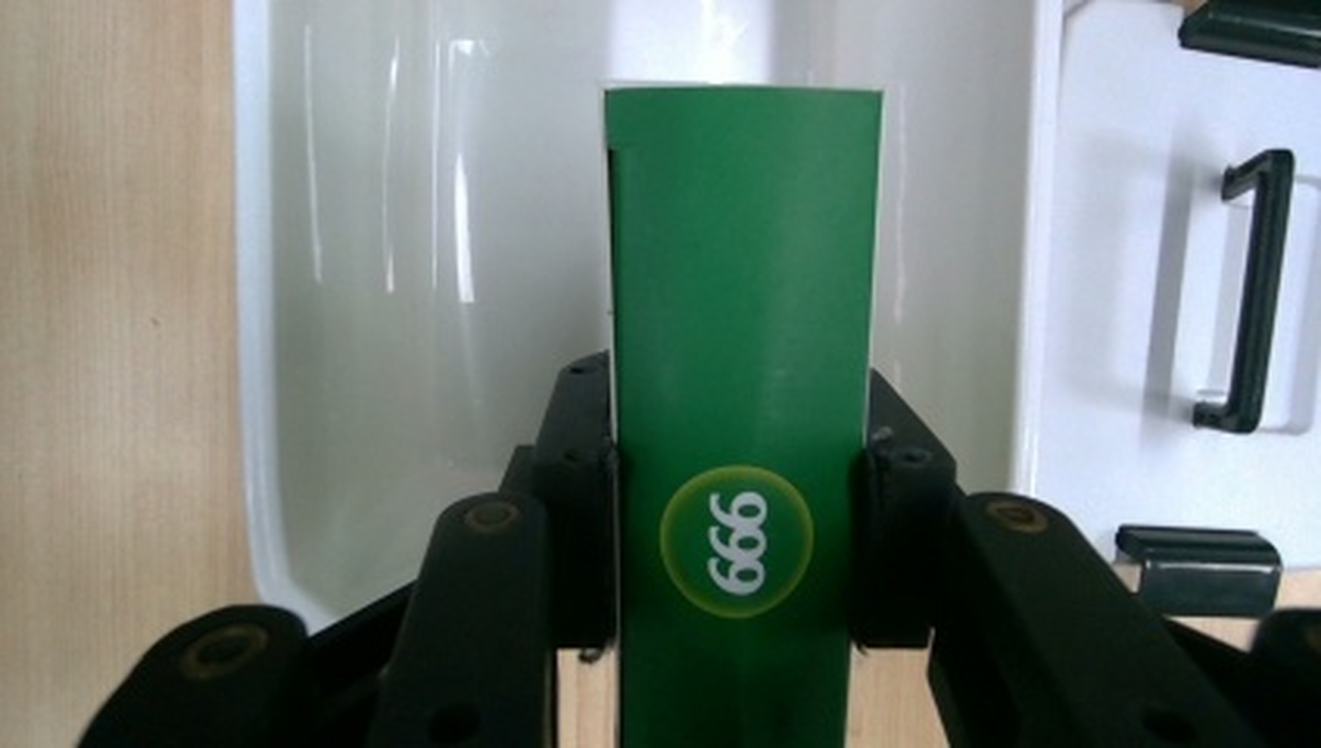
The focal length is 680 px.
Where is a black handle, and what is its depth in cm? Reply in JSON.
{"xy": [1263, 176], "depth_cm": 24.5}
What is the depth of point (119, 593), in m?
0.255
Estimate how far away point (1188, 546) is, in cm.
27.8
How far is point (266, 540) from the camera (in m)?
0.139
